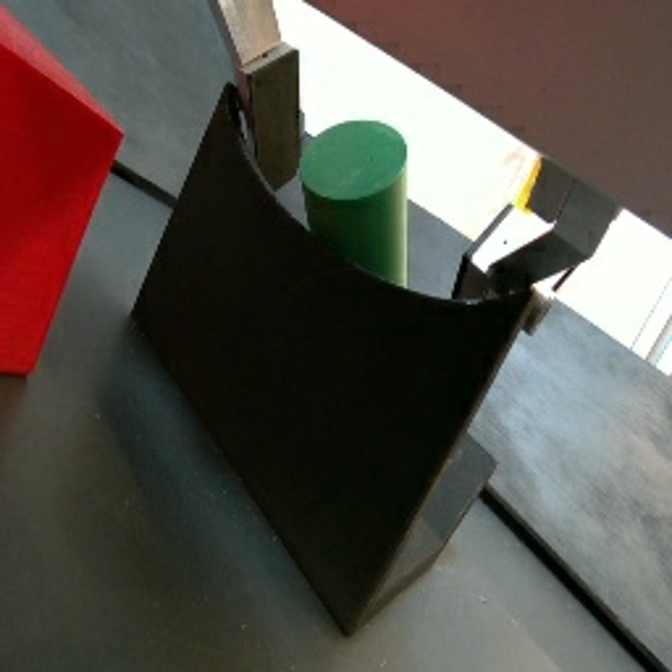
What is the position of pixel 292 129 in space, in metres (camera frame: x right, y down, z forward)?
(-0.013, -0.058, 0.153)

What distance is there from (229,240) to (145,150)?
10.67 inches

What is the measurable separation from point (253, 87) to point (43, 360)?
0.087m

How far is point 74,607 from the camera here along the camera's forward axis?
0.208 feet

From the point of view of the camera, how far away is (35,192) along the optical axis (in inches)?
3.16

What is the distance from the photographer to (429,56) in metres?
0.073

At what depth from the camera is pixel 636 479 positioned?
30.0cm

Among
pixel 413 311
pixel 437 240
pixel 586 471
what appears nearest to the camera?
pixel 413 311

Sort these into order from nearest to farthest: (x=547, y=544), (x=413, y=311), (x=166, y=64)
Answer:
(x=413, y=311)
(x=547, y=544)
(x=166, y=64)

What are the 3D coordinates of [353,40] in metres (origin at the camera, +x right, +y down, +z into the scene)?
(0.043, -0.387, 0.705)

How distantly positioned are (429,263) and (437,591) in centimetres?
32.2

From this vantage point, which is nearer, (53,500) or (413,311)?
(53,500)

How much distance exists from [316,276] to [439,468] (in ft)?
0.168

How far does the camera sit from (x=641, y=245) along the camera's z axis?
1.510ft

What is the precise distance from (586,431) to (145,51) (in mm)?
447

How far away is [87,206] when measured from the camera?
8.9 centimetres

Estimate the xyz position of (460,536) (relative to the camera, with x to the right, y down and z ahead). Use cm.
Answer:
(6.7, 7.5, 20.6)

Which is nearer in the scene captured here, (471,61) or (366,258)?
(471,61)

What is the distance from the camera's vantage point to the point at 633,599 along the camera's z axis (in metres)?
0.255

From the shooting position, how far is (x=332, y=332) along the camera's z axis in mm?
112

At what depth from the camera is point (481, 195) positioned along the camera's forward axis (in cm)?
54.9

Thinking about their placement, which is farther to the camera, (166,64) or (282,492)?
(166,64)

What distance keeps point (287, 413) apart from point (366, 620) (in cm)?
4.6
